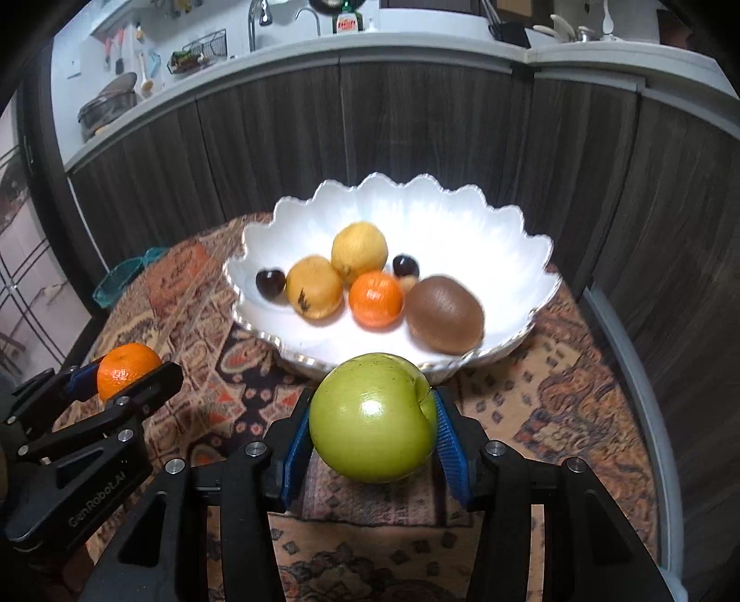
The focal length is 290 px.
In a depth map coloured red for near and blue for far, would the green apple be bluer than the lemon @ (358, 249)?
No
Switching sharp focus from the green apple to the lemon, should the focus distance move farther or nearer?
Farther
